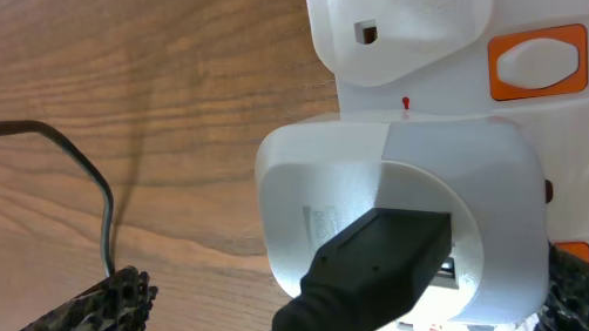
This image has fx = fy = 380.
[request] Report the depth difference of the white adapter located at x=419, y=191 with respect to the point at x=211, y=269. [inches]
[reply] -5
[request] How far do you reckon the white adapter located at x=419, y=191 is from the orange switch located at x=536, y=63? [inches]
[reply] 2
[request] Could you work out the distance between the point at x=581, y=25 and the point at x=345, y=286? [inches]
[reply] 3
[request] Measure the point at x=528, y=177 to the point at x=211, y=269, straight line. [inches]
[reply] 7
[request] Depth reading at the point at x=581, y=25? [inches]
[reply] 3
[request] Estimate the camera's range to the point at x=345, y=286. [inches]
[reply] 2
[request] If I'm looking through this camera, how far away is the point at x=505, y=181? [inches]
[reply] 3
